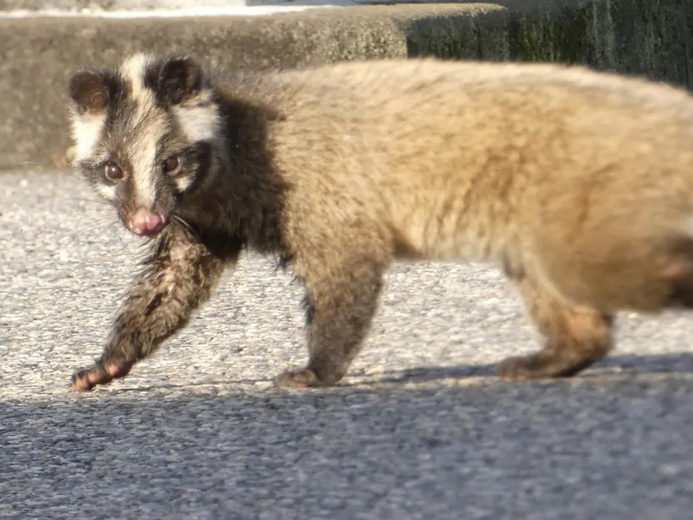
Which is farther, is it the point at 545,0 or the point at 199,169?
the point at 545,0

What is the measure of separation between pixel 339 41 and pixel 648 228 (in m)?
8.78

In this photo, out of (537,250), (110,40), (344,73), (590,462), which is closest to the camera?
(590,462)

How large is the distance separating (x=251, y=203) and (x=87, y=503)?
6.79 feet

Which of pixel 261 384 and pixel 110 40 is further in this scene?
pixel 110 40

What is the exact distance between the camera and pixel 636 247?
846 cm

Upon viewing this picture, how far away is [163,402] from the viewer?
33.0ft

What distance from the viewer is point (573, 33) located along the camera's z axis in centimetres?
2001

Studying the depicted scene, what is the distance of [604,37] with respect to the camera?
20.7m

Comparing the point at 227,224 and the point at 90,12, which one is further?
the point at 90,12

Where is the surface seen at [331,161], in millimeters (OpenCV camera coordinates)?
(-43, -285, 10037)

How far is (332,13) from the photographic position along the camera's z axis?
17.6 metres

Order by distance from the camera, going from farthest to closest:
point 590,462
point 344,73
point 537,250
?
1. point 344,73
2. point 537,250
3. point 590,462

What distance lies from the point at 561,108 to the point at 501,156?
0.21m

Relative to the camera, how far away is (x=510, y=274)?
32.4 ft

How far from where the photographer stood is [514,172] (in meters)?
9.11

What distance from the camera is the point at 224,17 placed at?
17.4m

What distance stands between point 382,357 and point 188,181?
1.10m

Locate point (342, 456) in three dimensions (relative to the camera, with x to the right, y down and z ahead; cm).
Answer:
(-1, 47, 831)

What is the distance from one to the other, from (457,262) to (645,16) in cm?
787

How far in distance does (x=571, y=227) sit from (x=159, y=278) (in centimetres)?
234

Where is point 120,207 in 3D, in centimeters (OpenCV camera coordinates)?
(-66, -15, 1017)

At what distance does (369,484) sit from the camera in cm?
779
